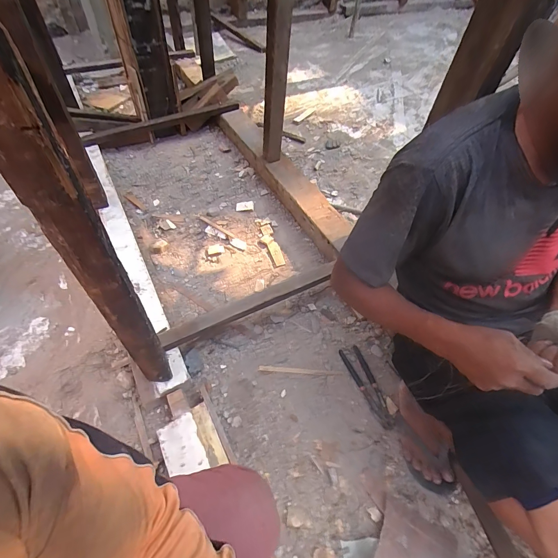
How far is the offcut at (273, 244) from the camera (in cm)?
112.8
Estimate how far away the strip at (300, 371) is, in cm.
86.6
